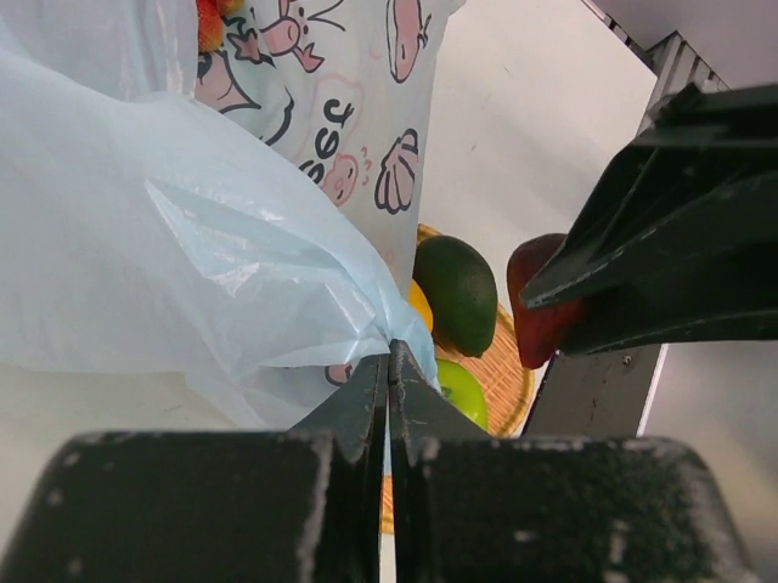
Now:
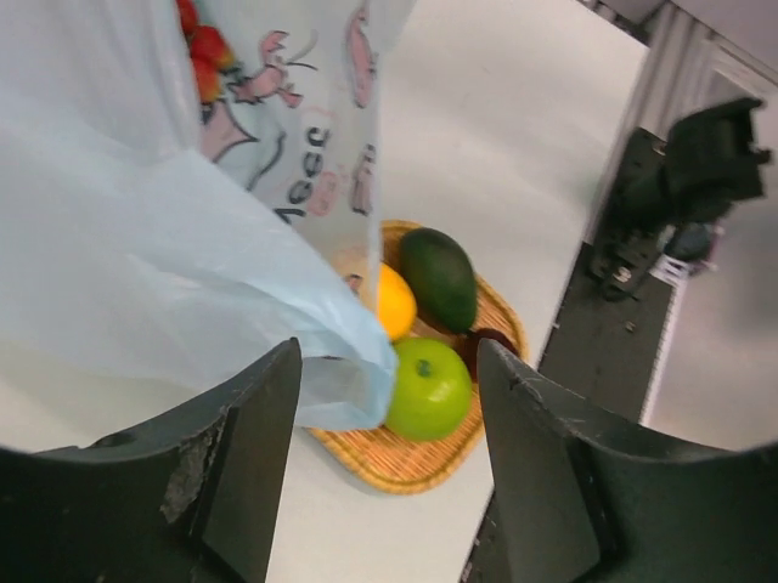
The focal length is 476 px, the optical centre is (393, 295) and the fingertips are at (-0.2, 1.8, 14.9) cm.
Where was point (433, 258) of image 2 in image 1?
[458, 271]
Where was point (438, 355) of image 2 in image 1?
[459, 380]
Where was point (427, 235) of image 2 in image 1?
[451, 244]
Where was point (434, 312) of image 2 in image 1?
[453, 333]
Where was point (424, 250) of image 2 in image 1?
[449, 261]
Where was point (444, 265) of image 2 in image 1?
[470, 280]
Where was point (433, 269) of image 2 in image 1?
[458, 283]
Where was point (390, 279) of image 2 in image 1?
[413, 291]
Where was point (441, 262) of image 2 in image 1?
[467, 277]
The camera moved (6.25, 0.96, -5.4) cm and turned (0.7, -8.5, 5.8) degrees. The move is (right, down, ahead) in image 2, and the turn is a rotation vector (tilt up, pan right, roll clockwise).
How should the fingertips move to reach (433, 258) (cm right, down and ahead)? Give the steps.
In image 1: (458, 271)
Lens distortion: small
Corrected for the turn = (458, 271) rotated by (-0.7, 8.5, -5.8) degrees = (529, 266)
Parallax in x = 529 - 433 = 96 px
Pixels from centre = 529 - 393 = 136 px
Depth = (focal length · move right - pixels from centre · move ahead) / parallax = (476 · 6.25 - 136 · (-5.4)) / 96 = (2975 - (-734.4)) / 96 = 3709.4 / 96 = 38.6 cm
Right of the camera = (x - centre x) · depth / focal length = (433 - 393) · 38.6 / 476 = 3.2 cm
Down from the camera = (y - centre y) · depth / focal length = (258 - 295) · 38.6 / 476 = -3.0 cm
Offset = (right, down, depth) - fingertips = (3.2, -3.0, 38.6) - (-0.2, 1.8, 14.9) = (3.4, -4.8, 23.7) cm
Between the fingers? no
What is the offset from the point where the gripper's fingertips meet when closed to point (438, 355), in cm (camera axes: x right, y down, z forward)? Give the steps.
In image 1: (459, 380)
Lens distortion: small
Corrected for the turn = (459, 380) rotated by (-0.7, 8.5, -5.8) degrees = (542, 378)
Parallax in x = 542 - 438 = 104 px
Pixels from centre = 542 - 393 = 149 px
Depth = (focal length · move right - pixels from centre · move ahead) / parallax = (476 · 6.25 - 149 · (-5.4)) / 104 = (2975 - (-804.6)) / 104 = 3779.6 / 104 = 36.3 cm
Right of the camera = (x - centre x) · depth / focal length = (438 - 393) · 36.3 / 476 = 3.4 cm
Down from the camera = (y - centre y) · depth / focal length = (355 - 295) · 36.3 / 476 = 4.6 cm
Offset = (right, down, depth) - fingertips = (3.4, 4.6, 36.3) - (-0.2, 1.8, 14.9) = (3.6, 2.8, 21.4) cm
Between the fingers? no
